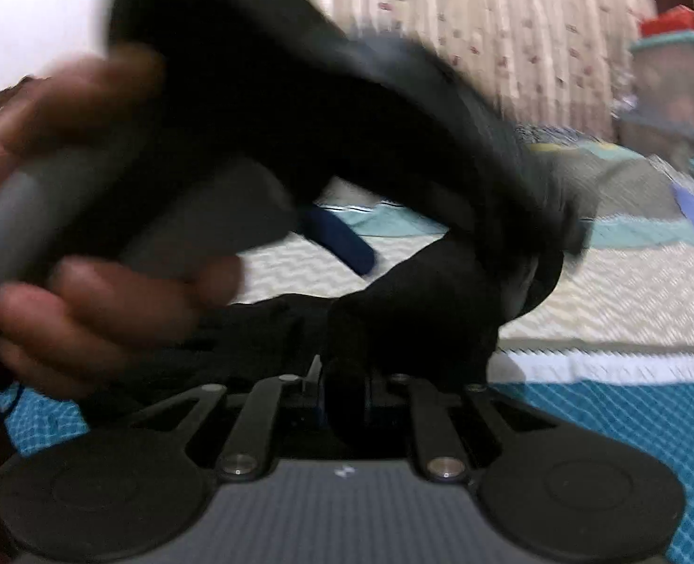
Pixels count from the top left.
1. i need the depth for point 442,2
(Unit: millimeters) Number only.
989
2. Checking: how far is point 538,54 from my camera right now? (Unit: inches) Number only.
38.5
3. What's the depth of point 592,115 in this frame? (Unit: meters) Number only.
1.020
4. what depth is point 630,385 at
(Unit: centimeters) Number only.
23.9
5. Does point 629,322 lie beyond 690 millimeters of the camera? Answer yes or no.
no
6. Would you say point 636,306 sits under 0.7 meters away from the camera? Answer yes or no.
yes
